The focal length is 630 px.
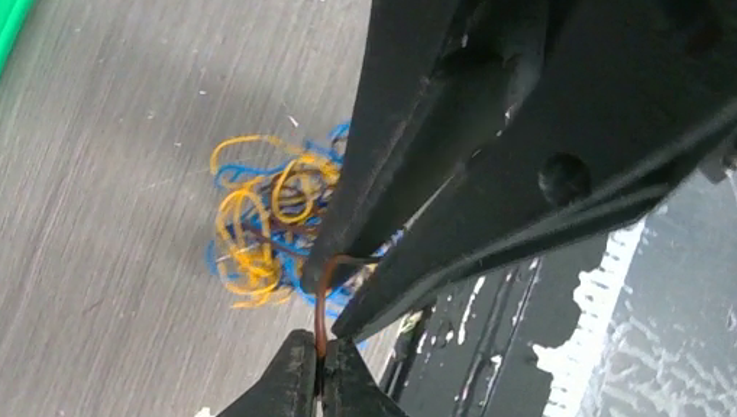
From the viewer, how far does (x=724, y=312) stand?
470 mm

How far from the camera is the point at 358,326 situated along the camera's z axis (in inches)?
5.73

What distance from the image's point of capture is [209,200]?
1.241 feet

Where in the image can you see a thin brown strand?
(320, 323)

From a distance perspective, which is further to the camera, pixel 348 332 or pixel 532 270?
pixel 532 270

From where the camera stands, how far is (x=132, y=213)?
36.6 centimetres

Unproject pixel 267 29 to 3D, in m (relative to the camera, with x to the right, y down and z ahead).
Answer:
(-0.063, -0.109, 0.392)

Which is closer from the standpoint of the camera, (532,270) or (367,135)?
(367,135)

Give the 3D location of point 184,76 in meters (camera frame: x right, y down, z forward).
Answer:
(-0.111, -0.079, 0.377)

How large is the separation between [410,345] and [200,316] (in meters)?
0.138

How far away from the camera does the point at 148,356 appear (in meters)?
0.365

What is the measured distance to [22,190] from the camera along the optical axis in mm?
350

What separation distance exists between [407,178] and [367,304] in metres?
0.030

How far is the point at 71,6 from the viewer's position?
36.2cm

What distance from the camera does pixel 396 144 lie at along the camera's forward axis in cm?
11.9

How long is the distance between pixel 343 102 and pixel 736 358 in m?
0.345

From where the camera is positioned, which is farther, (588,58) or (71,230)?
(71,230)
